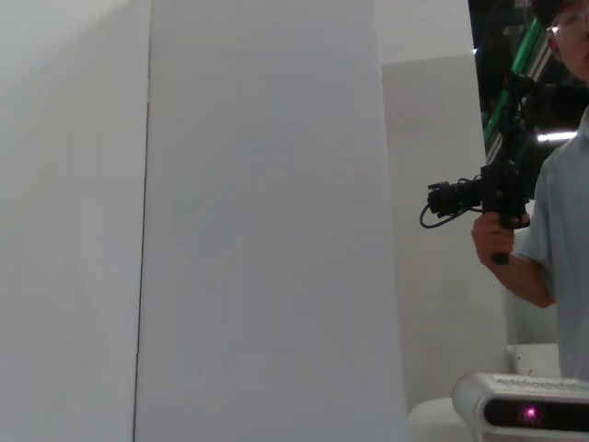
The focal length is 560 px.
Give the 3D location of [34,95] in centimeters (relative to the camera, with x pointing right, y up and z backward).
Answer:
(-28.2, 14.3, -62.9)

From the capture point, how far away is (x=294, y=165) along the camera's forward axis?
0.910m

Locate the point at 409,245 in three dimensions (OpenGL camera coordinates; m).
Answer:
(0.404, -0.073, -1.882)

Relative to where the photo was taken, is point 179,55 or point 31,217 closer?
point 31,217

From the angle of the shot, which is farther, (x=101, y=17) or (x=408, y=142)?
(x=408, y=142)

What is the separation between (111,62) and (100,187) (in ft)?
0.623

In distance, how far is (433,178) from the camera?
6.404ft

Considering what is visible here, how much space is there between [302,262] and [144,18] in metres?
0.490

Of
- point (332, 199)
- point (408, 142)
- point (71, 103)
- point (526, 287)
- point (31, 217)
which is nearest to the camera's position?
point (31, 217)

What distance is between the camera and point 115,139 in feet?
2.674

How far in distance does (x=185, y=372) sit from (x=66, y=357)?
22.4cm

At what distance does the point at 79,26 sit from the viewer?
2.408 ft

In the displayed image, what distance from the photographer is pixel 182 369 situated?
0.849 m

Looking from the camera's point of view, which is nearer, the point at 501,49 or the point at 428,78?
the point at 428,78

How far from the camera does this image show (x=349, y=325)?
2.785ft

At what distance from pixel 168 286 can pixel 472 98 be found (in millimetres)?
1522

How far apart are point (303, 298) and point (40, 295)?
383mm

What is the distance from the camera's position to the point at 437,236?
1890 mm

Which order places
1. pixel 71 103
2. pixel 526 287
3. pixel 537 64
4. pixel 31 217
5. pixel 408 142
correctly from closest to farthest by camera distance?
pixel 31 217 → pixel 71 103 → pixel 526 287 → pixel 408 142 → pixel 537 64

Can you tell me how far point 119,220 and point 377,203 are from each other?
39.6 cm

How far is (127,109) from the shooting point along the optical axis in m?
0.861

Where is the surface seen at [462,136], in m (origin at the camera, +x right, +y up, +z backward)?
(0.613, 0.307, -1.988)

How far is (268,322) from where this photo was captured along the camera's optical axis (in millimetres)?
856
